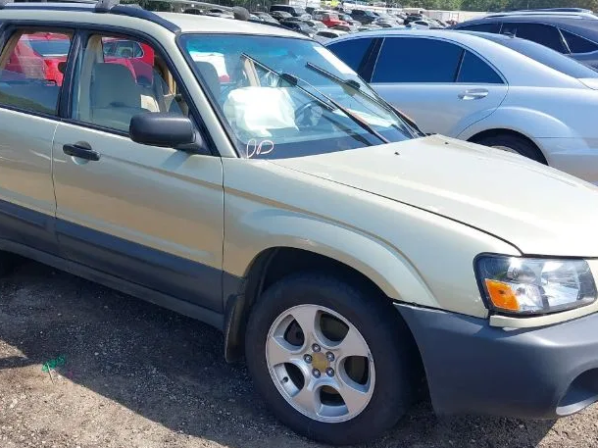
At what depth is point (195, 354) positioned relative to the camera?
3.84 m

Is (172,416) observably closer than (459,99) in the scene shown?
Yes

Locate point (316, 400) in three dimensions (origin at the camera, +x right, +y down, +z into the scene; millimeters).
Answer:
(74, 770, 3034)

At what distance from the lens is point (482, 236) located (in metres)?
2.63

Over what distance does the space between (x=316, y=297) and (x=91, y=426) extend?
1215mm

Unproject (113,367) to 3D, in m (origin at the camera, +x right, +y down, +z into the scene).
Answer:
(-0.99, 0.76, 3.66)

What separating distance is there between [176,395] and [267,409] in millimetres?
466

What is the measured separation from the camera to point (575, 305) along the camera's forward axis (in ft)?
8.77

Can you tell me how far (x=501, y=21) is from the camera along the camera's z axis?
388 inches

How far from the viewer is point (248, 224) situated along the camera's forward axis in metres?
3.06

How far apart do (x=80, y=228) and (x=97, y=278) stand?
0.30 metres

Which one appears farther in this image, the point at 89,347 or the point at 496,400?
the point at 89,347

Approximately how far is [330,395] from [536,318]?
98 cm

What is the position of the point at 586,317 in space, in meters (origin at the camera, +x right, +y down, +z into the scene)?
(1.10, 0.36, 2.70)

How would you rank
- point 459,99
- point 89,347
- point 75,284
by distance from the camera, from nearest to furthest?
point 89,347
point 75,284
point 459,99

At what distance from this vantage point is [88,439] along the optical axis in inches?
119

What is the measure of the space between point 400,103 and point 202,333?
3516 millimetres

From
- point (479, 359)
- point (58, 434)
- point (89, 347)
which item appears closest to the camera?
point (479, 359)

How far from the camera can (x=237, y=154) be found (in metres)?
3.16

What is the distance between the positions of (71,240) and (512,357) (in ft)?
8.02

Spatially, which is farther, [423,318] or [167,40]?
[167,40]

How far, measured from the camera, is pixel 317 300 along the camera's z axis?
9.45ft

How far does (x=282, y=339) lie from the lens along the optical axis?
122 inches
